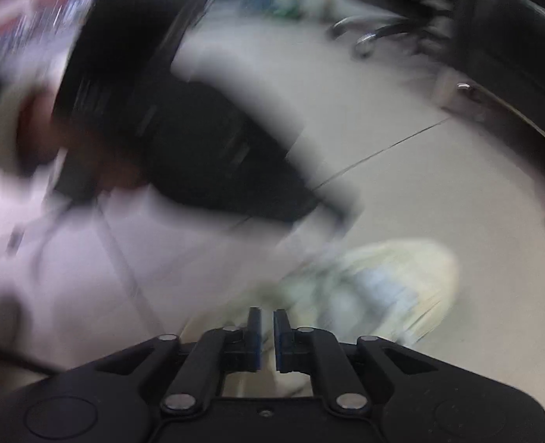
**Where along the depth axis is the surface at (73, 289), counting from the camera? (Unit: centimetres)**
The surface at (73, 289) sits about 22 centimetres away.

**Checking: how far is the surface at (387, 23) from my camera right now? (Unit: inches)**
I'd estimate 33 inches.

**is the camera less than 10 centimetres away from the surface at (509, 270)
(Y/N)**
N

